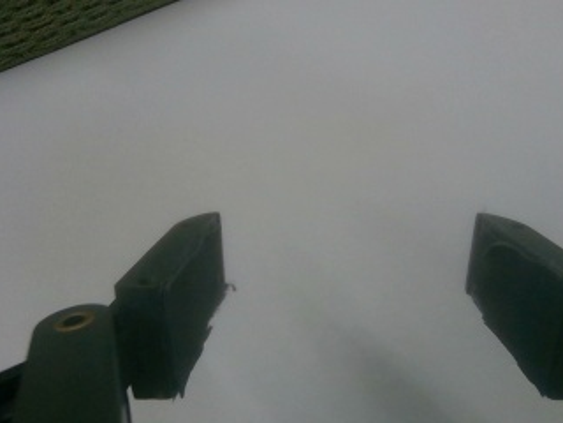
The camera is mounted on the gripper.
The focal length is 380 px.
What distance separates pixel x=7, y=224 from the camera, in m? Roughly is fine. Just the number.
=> 0.22
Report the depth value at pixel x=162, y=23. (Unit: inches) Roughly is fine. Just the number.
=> 15
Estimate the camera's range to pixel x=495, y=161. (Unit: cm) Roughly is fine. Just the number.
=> 20
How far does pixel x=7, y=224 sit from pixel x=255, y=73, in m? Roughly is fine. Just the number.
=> 0.19
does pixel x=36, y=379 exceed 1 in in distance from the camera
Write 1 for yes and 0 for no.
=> 1
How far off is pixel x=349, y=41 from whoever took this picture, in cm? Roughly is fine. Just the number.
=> 31
